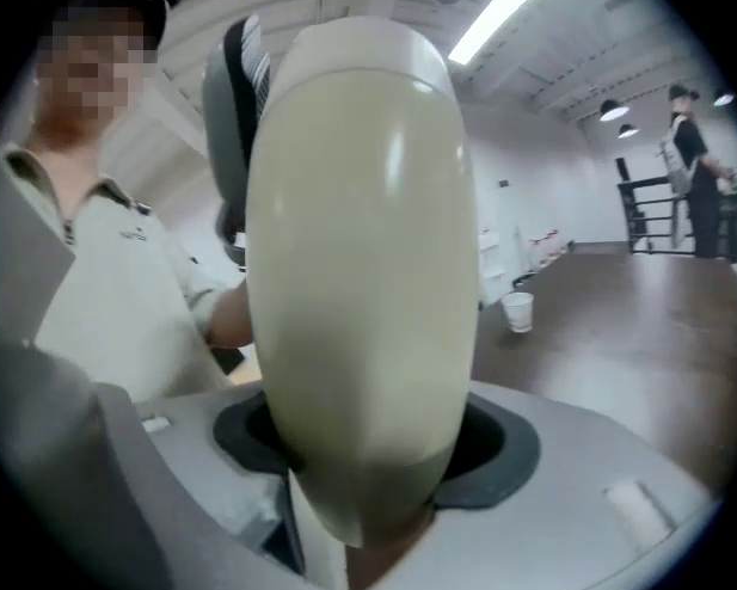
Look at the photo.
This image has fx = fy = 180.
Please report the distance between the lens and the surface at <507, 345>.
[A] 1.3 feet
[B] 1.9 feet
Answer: [A]
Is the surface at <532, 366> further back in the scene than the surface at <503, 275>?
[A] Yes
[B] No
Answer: [B]
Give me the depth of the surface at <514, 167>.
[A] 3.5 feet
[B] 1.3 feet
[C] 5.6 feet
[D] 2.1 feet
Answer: [C]
